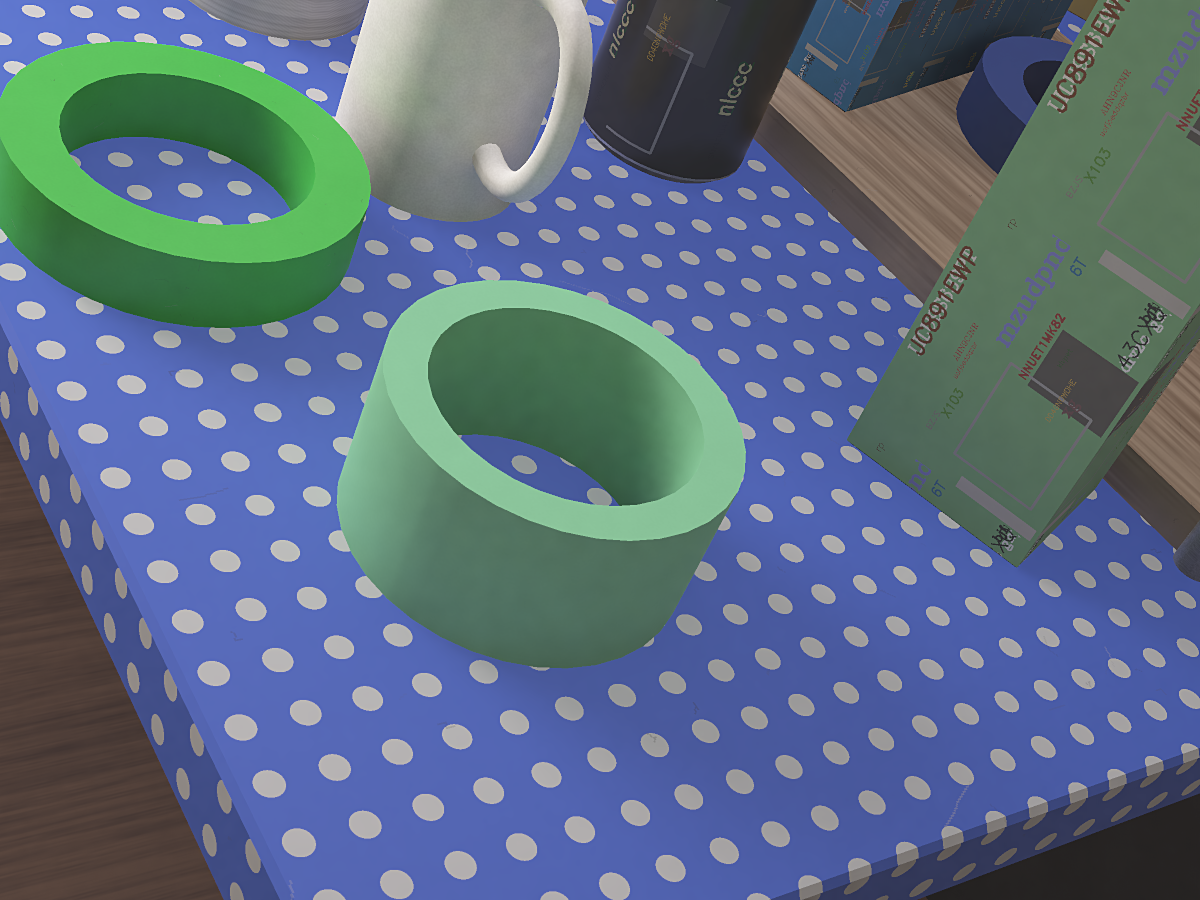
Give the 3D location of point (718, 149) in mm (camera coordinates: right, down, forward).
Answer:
(43, -109, 666)

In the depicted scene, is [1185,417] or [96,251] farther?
[1185,417]

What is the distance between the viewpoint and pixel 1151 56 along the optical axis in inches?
19.17

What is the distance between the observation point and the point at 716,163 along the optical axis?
0.67m

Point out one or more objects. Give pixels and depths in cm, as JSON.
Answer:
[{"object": "mug", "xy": [466, 101], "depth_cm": 57.5}]

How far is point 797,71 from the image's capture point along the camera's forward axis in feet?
2.41

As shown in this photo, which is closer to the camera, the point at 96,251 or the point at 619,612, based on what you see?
the point at 619,612

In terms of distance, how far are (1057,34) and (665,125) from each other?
0.972 ft

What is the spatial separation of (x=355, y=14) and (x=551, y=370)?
22.0 cm

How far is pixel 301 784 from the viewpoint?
41.8 cm

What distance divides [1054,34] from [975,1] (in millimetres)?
131

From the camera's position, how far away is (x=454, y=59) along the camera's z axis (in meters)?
0.57

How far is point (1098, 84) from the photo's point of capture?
1.635ft

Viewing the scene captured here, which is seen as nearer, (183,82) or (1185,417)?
(183,82)

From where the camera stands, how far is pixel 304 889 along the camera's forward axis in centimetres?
39.7

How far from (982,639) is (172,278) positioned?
25.6 cm

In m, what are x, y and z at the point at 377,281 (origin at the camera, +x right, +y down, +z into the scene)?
(-0.069, -0.052, 0.568)

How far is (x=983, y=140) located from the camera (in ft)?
2.42
